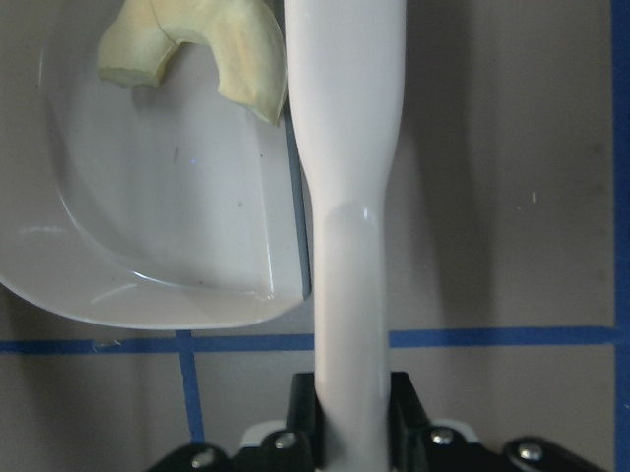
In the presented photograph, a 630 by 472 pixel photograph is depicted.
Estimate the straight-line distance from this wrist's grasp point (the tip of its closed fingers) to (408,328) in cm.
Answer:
9.3

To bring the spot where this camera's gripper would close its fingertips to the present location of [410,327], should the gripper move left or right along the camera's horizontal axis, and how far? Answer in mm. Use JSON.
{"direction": "right", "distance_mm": 38}

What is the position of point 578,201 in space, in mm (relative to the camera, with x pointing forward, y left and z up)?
(218, -125, 17)

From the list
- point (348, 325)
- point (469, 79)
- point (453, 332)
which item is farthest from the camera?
point (453, 332)

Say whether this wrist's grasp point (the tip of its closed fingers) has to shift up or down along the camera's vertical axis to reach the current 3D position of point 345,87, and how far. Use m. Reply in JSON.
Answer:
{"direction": "up", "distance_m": 0.102}

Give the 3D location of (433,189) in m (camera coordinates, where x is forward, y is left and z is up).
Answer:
(0.231, -0.059, 0.024)

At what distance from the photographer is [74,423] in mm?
302

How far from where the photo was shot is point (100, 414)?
0.297 meters

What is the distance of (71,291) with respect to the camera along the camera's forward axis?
0.240 metres

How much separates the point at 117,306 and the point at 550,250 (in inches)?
8.71

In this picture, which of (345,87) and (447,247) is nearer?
(345,87)

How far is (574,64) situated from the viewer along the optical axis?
0.209 metres

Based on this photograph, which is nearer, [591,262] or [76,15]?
[591,262]

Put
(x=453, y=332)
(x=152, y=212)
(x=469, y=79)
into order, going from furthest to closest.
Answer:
(x=152, y=212)
(x=453, y=332)
(x=469, y=79)

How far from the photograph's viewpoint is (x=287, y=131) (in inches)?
9.44

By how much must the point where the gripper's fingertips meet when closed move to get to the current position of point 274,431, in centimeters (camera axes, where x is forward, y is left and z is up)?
(-4.0, 2.3, 0.7)

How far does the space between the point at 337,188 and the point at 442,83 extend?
119 millimetres

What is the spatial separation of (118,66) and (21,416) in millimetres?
245

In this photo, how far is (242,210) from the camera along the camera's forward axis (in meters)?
0.252

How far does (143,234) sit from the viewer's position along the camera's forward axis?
10.51 inches

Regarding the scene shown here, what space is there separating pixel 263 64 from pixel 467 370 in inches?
7.34

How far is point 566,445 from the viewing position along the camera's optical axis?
0.236 m

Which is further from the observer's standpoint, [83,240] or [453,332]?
[83,240]

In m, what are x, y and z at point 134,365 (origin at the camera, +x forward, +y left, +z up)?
(0.285, 0.114, -0.080)

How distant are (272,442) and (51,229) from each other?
21.7 cm

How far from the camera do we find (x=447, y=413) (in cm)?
24.7

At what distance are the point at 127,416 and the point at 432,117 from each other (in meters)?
0.258
